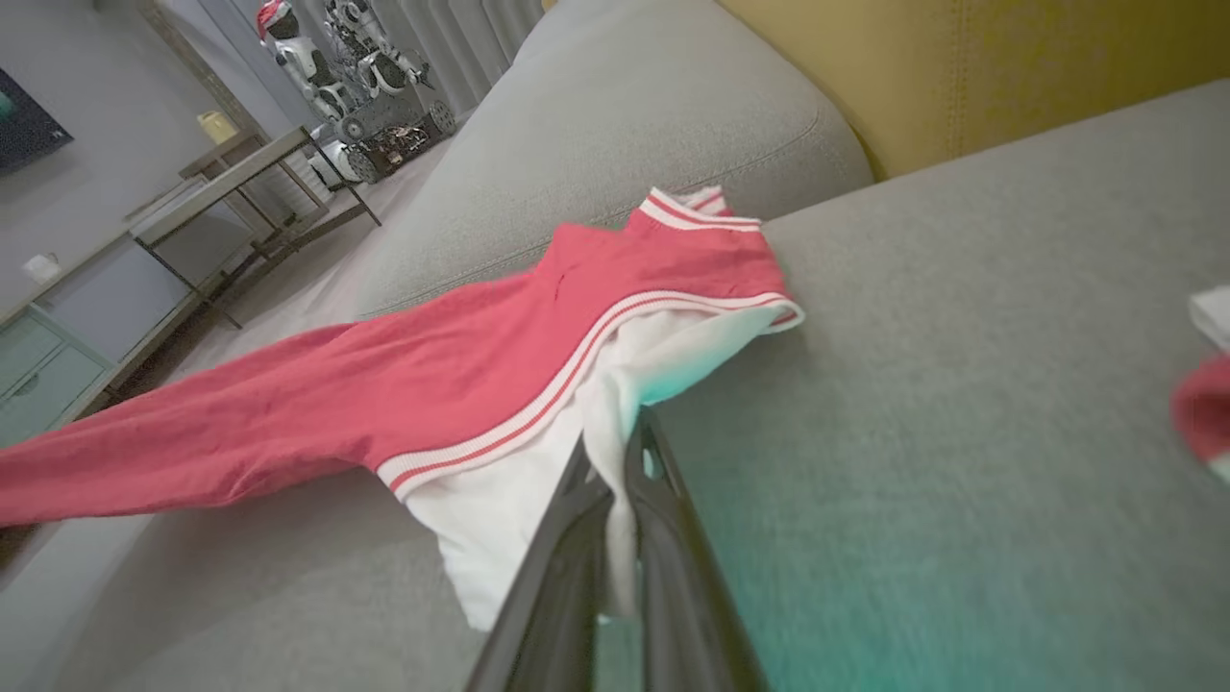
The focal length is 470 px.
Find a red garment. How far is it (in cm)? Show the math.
Pixel: (416, 381)
Opposite edges: (96, 515), (768, 246)
Size in the image = sqrt((768 - 96)^2 + (515 - 246)^2) = 724 px
Real size: about 29.5 cm
Depth = focal length * real size / size in the image = 470 * 29.5 / 724 = 19.2 cm
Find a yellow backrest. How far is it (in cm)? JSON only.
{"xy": [954, 75], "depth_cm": 31.6}
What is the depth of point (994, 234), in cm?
17.0
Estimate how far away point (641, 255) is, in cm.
19.1
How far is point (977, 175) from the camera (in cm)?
20.3
